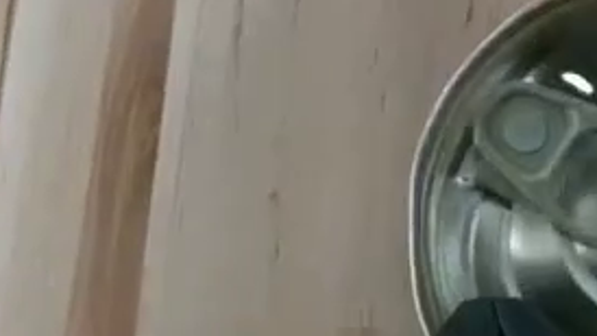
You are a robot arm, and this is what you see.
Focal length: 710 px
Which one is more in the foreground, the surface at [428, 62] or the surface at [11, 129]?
surface at [428, 62]
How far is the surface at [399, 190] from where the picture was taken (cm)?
15.8
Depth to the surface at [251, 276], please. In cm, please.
16.4
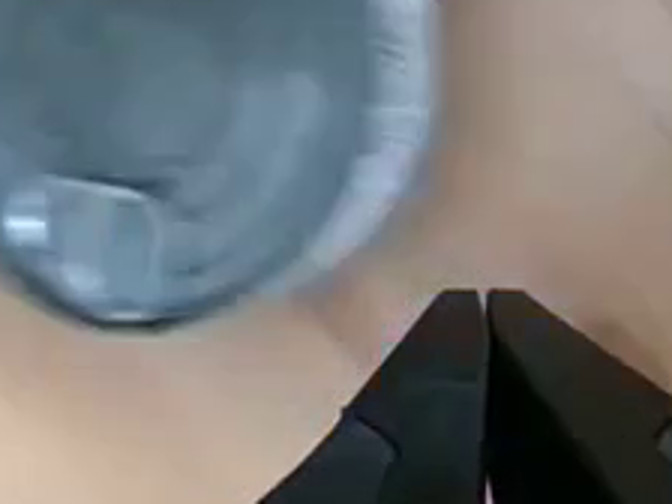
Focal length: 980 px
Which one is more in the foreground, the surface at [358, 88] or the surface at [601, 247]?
surface at [358, 88]
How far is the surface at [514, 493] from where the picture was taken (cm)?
8.8
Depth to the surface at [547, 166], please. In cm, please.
15.5
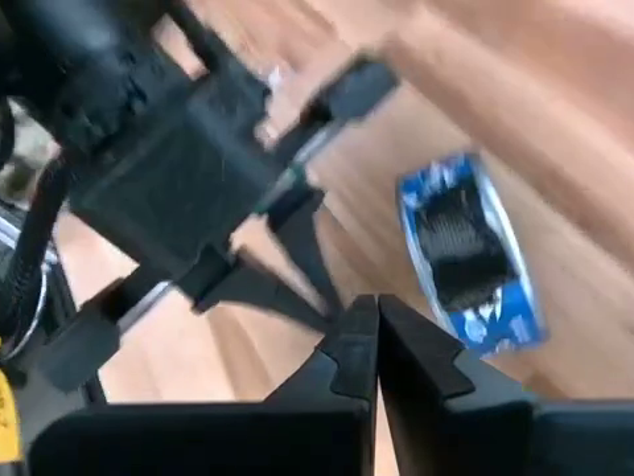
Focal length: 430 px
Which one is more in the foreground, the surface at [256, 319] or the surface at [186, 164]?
surface at [186, 164]
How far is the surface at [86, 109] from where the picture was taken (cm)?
13.8
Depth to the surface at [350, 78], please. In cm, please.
16.7
